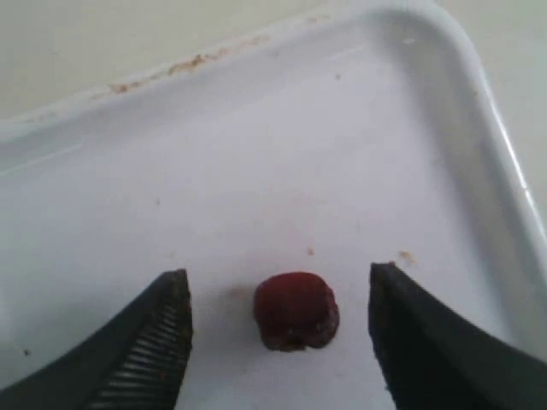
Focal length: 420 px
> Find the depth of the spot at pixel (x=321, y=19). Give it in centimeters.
It's 14.8 centimeters away.
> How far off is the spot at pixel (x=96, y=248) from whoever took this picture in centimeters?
About 14.5 centimeters.
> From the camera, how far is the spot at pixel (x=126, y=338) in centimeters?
I'd say 8.2 centimeters.
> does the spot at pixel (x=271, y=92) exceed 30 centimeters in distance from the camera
No.
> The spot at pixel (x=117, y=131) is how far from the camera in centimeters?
About 14.6 centimeters.
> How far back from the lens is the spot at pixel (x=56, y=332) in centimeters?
The depth is 14.4 centimeters.
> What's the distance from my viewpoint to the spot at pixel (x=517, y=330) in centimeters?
14.5 centimeters, roughly.
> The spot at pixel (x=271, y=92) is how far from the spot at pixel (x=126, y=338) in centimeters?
roughly 9.5 centimeters
